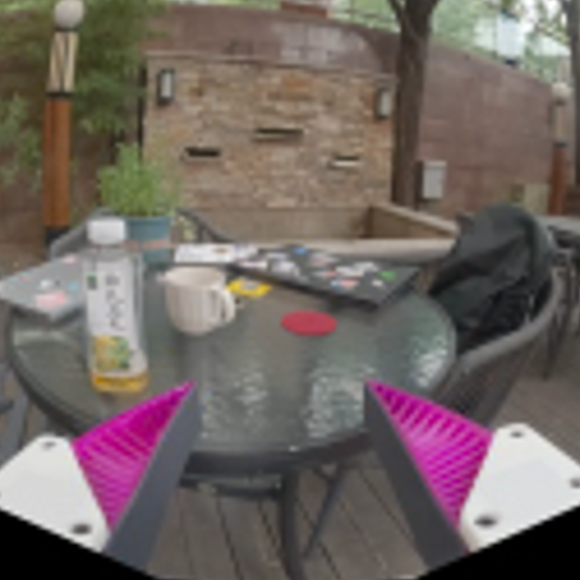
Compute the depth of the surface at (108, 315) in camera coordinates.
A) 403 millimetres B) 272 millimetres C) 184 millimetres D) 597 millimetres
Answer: A
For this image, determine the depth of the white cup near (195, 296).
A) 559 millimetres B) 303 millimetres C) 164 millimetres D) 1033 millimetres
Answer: A
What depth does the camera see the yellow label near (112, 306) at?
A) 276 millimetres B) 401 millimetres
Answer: B
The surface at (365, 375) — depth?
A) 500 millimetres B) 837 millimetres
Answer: A
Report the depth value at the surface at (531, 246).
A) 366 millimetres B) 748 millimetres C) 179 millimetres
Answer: B
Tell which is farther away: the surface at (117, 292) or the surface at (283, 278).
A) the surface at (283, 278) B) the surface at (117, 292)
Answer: A
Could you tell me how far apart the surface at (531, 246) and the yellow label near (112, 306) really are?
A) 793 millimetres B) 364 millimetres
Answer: A
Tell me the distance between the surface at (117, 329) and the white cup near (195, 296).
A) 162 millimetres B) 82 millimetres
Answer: A
